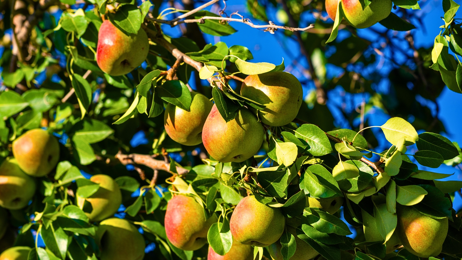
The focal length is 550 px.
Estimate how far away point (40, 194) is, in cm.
93.9
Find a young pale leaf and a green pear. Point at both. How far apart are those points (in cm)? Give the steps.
Young pale leaf: at (399, 131), depth ≈ 59.3 cm
Green pear: at (232, 136), depth ≈ 59.2 cm
Gap across the image ≈ 18.0 cm
Depth gap = 59.3 - 59.2 = 0.1 cm
Straight-line distance = sqrt(gap across the image^2 + depth gap^2) = sqrt(18.0^2 + 0.1^2) = 18.0 cm
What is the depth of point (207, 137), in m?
0.61
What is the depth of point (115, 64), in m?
0.72
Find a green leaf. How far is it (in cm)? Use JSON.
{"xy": [437, 145], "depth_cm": 60.3}
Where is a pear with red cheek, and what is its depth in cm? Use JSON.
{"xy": [186, 223], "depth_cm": 70.1}
